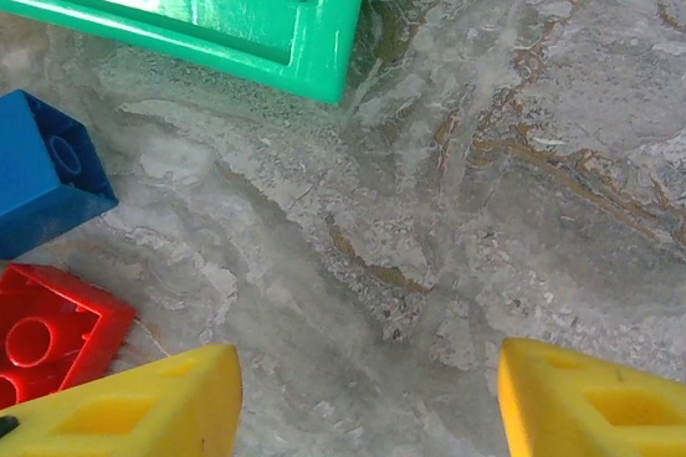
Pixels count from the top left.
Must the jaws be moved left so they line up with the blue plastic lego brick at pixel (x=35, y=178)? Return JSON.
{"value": true}
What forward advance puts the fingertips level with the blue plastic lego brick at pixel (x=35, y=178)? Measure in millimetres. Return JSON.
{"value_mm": 47}
